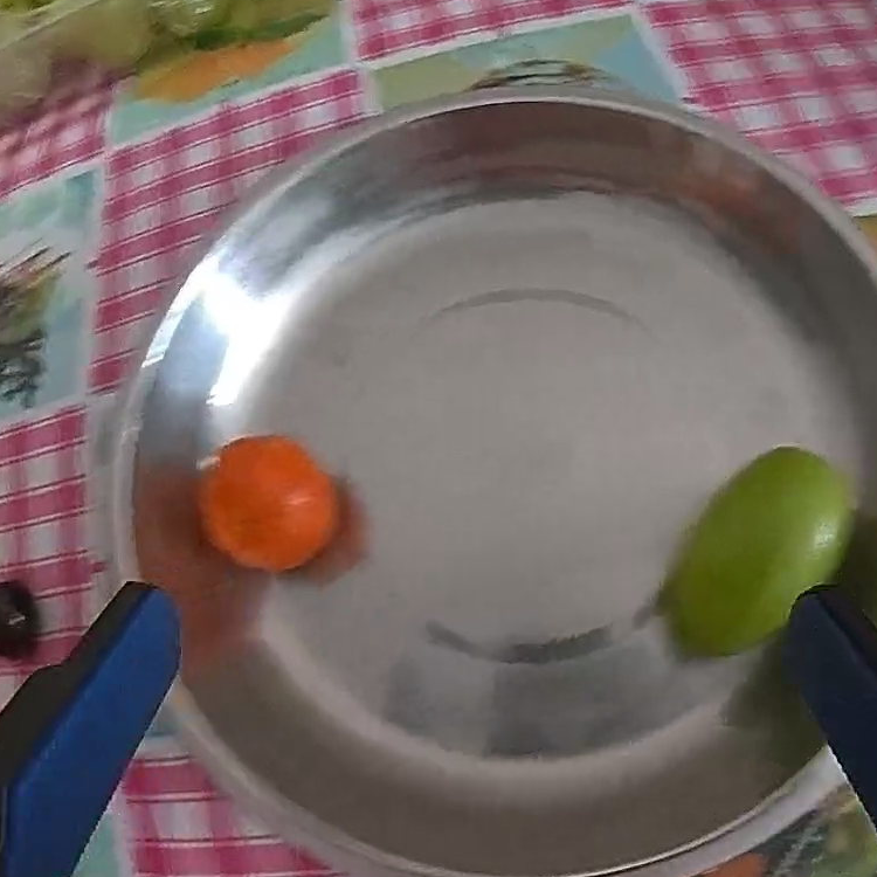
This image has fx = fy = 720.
To drag the small orange at (x=263, y=496) away from the centre of the photo, which way should it be pulled, left or right?
left
If a robot that mixes up left and right were told to grab the one on the right in this view, which of the green fruit at (x=771, y=532) or the small orange at (x=263, y=496) would it grab?
the small orange
